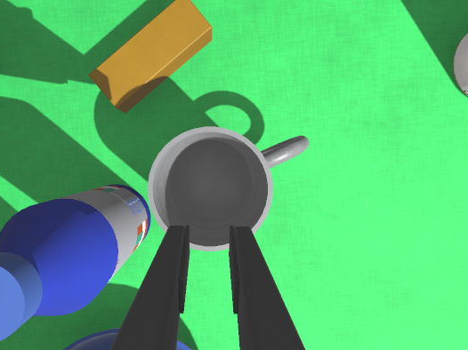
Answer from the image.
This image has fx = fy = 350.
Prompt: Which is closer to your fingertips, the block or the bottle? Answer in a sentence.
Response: The bottle is nearer.

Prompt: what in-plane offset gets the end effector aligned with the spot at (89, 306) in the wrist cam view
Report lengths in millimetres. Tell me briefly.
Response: 105 millimeters left and 145 millimeters down.

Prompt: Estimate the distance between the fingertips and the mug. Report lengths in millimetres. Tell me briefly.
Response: 160 millimeters, roughly.

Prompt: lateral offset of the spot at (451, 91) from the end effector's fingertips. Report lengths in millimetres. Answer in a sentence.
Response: My estimate is 199 millimeters right.

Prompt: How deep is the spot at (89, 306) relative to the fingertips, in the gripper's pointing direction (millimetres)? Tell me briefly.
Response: The spot at (89, 306): 125 millimeters.

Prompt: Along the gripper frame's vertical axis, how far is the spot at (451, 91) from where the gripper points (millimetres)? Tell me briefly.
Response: Should be 32 millimeters up.

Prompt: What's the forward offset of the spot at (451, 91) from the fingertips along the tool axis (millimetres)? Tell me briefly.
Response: 183 millimeters or so.

